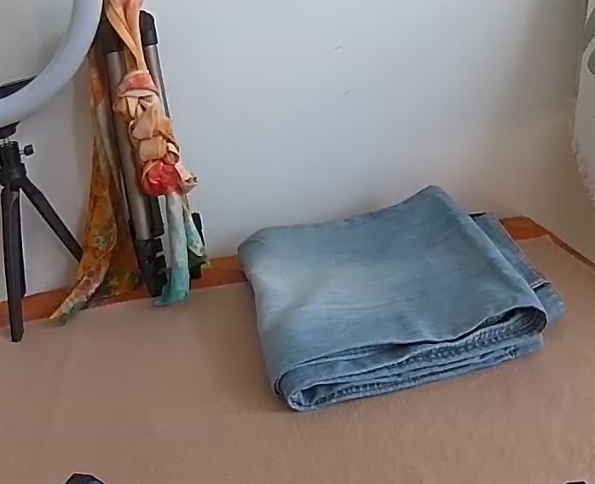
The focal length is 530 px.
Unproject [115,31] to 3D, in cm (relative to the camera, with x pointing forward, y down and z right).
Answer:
(45.6, -20.7, -17.3)

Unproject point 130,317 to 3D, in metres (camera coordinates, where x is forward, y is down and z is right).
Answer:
(0.533, 0.075, -0.177)

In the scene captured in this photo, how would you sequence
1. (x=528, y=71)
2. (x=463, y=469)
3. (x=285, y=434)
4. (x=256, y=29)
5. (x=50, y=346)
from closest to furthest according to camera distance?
(x=463, y=469) → (x=285, y=434) → (x=50, y=346) → (x=256, y=29) → (x=528, y=71)

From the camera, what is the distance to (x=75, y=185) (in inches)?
22.87

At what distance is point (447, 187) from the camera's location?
2.210 ft

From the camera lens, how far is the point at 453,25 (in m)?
0.60

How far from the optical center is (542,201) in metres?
0.71

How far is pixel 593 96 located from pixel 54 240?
2.225ft

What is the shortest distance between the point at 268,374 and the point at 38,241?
36.4 cm

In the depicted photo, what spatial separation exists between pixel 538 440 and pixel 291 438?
178 millimetres

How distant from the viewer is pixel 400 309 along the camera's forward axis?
1.434 ft

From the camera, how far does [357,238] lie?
0.56 meters

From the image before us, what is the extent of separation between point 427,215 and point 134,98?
325mm

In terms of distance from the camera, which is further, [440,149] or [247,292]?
[440,149]

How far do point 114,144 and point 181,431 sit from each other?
311 millimetres

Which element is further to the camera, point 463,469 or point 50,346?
point 50,346

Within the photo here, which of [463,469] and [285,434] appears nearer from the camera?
[463,469]

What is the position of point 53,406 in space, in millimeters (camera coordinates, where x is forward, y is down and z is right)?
(404, 134, -214)

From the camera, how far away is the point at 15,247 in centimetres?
51.8

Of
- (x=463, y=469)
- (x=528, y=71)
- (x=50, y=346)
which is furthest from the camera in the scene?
(x=528, y=71)

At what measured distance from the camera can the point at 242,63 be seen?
1.885 feet

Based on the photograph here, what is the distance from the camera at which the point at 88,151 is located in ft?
1.87

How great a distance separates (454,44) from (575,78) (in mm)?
197
